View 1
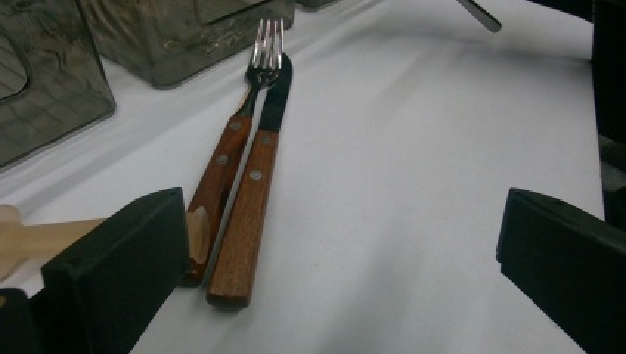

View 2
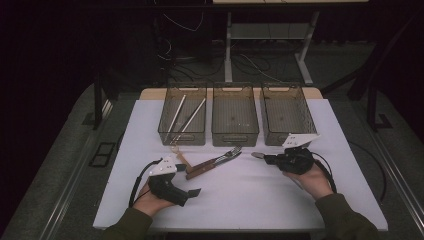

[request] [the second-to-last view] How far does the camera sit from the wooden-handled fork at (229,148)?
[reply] about 17.0 cm
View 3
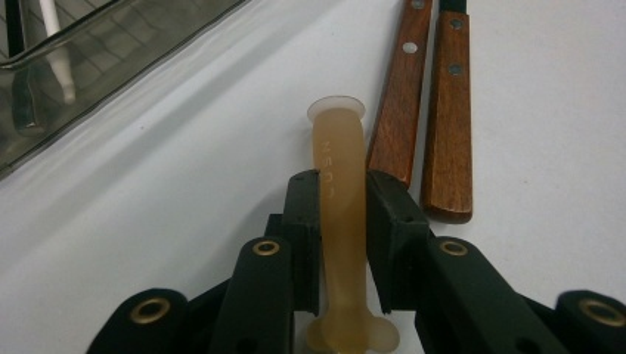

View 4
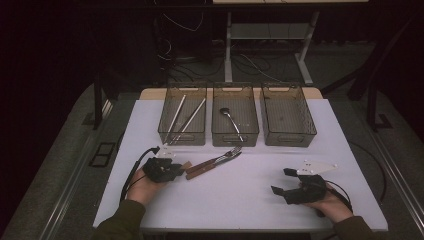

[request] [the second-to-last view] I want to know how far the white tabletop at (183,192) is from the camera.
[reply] about 11.6 cm
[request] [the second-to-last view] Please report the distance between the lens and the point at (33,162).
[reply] about 11.7 cm
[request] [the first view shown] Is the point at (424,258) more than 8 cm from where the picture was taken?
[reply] yes
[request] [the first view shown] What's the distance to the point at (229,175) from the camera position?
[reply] about 15.9 cm
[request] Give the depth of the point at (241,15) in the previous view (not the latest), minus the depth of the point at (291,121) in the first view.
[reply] -5.8 cm
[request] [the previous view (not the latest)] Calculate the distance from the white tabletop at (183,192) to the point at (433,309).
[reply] about 9.0 cm
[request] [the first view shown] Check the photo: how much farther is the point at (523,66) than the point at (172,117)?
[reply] about 12.2 cm
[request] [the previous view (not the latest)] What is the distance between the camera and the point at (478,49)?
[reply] about 14.8 cm
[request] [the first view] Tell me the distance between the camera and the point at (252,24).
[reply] about 24.3 cm
